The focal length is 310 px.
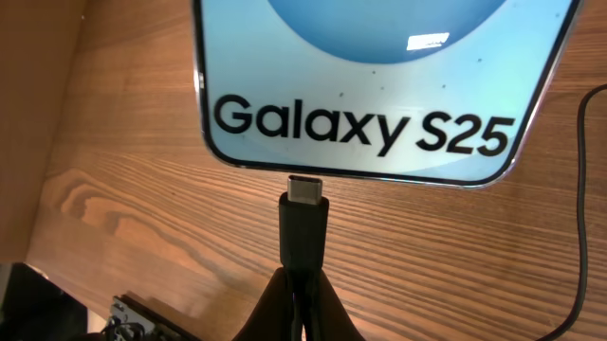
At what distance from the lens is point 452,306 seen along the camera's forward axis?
0.28m

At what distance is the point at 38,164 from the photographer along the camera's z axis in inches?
28.03

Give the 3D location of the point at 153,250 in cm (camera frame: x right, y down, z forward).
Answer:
(-23.6, 13.0, 49.1)

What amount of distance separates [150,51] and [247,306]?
0.50m

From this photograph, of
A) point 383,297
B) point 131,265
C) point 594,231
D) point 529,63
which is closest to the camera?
point 529,63

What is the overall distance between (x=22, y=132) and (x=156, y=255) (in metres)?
0.49

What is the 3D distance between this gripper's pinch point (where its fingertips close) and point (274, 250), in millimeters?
294

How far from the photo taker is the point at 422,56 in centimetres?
5.9

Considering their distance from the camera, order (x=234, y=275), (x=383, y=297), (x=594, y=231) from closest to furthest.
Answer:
(x=594, y=231) < (x=383, y=297) < (x=234, y=275)

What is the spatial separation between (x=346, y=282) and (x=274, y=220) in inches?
4.55

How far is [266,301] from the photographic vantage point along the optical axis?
0.229 ft

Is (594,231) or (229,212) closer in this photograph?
(594,231)

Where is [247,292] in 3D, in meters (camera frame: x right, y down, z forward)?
(-0.068, 0.156, 0.390)

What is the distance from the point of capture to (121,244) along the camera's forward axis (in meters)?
0.53

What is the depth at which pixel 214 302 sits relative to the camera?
0.41m

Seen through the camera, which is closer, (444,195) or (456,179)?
(456,179)

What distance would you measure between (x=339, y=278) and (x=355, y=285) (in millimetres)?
19

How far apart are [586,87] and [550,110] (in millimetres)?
29

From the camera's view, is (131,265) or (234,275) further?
(131,265)

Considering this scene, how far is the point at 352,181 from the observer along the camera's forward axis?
1.127 feet

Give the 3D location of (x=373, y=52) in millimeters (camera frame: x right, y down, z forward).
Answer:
(14, -23, 59)

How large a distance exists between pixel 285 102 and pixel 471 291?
287 millimetres

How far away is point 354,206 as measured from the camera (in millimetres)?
339

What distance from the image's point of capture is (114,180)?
1.892 feet

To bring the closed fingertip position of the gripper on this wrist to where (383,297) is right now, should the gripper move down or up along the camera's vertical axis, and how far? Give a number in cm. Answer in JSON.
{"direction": "down", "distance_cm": 9.4}

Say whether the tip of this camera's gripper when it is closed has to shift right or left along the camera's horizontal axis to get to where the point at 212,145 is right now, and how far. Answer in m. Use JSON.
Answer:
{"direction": "left", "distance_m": 0.020}

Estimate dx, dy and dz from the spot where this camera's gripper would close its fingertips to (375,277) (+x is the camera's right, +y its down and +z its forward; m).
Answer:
(0.077, 0.076, 0.221)
